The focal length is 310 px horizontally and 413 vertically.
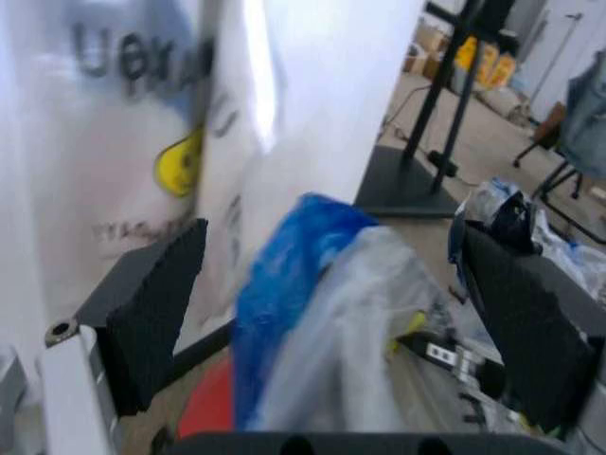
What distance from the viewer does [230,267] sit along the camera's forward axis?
465 millimetres

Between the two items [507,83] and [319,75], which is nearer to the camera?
[319,75]

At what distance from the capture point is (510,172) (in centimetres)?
229.2

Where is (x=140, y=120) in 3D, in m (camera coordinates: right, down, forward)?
(-0.156, -0.079, 0.297)

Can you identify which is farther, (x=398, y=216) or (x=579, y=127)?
(x=579, y=127)

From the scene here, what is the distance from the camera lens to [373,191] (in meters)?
1.235

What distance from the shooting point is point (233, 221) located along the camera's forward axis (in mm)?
458

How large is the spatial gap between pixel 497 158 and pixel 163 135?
9.026ft

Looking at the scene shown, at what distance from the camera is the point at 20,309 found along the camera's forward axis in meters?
0.314

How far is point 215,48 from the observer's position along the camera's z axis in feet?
1.005

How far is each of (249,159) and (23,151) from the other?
7.46 inches

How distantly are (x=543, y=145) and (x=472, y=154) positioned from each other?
1.403 m

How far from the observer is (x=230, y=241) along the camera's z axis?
0.456m

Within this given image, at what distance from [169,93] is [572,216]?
2.562 meters

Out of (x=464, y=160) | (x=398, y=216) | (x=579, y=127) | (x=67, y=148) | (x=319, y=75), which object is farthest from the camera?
(x=464, y=160)

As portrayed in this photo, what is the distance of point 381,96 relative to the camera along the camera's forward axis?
2.207 feet

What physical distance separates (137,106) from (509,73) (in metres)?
5.085

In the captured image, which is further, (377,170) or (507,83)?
(507,83)

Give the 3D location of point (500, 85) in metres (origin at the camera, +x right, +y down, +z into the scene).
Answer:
(2.631, -1.421, 4.020)

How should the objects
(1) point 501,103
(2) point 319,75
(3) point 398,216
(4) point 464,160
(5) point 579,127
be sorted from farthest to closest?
(1) point 501,103
(4) point 464,160
(5) point 579,127
(3) point 398,216
(2) point 319,75

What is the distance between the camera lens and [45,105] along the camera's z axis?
0.807 ft

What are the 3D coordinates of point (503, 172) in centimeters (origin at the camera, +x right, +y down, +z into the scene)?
(149.5, -31.8, 225.5)
